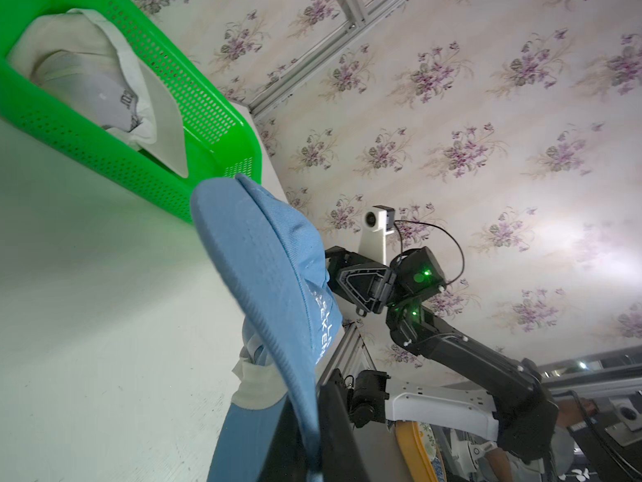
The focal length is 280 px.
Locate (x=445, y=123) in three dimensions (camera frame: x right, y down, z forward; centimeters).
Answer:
(33.9, -30.0, 75.9)

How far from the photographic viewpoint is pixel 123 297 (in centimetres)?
35.2

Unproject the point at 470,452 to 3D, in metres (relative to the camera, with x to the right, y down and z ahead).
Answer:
(0.675, 0.897, 1.275)

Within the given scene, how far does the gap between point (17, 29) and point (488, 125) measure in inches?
35.12

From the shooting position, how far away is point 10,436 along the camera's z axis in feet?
0.778

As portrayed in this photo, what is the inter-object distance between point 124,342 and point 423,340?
17.02 inches

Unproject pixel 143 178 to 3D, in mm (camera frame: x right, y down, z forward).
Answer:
(-244, -81, 375)

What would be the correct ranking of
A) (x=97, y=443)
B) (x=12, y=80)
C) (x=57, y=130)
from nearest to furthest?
1. (x=12, y=80)
2. (x=97, y=443)
3. (x=57, y=130)

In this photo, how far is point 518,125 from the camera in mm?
711

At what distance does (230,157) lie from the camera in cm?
60.1

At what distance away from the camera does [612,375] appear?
27.57 inches

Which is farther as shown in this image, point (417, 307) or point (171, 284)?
point (417, 307)

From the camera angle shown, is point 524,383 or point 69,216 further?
point 524,383

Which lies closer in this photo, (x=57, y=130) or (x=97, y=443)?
(x=97, y=443)

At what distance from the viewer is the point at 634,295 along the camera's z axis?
711mm

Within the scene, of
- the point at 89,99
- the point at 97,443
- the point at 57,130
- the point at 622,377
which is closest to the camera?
the point at 97,443

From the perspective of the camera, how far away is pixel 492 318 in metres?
0.823

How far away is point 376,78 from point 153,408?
0.851 m

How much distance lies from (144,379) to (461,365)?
1.542 ft

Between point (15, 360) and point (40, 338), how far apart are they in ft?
0.078

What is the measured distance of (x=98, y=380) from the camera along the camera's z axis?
11.90 inches

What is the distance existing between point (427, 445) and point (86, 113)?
43.52 inches

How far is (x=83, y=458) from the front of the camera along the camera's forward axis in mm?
271
